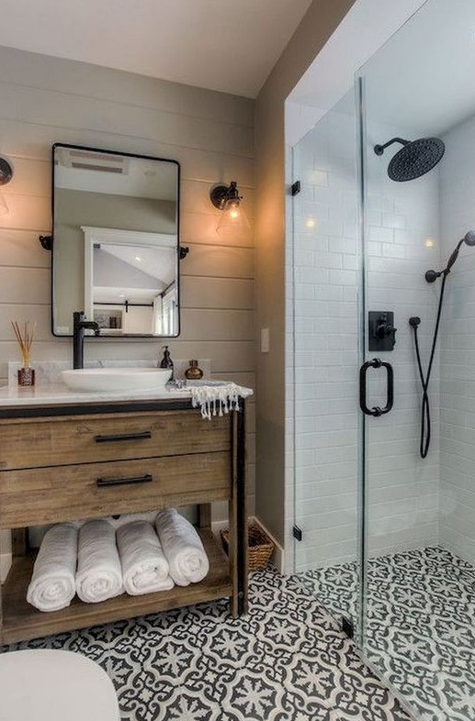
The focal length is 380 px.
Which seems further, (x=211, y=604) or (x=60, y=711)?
(x=211, y=604)

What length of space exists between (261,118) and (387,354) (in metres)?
1.46

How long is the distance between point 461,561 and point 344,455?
837 mm

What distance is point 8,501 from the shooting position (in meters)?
1.26

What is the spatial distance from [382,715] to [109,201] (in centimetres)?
231

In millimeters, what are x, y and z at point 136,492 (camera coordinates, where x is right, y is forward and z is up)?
(-377, 1393, -492)

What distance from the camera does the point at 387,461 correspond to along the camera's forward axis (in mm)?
1900

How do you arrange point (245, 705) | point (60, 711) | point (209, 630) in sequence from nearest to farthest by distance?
point (60, 711)
point (245, 705)
point (209, 630)

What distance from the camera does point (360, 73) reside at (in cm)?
159

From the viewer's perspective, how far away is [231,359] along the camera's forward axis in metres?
2.14

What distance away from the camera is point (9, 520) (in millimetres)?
1260

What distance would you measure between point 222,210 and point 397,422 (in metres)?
1.47

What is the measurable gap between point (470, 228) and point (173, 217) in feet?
4.83

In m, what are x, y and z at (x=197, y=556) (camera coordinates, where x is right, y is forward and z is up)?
(-0.17, 1.55, -0.82)

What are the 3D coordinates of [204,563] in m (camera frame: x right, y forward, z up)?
(-0.14, 1.56, -0.85)

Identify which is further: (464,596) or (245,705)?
(464,596)

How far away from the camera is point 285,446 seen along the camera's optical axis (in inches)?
72.8

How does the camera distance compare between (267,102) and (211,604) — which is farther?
(267,102)

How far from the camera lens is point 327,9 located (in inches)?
58.4

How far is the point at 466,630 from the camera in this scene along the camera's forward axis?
149cm

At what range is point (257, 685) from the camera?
1.24 metres

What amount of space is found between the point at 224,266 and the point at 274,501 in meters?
1.31

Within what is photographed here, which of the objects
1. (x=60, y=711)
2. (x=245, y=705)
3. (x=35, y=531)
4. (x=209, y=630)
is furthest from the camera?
(x=35, y=531)
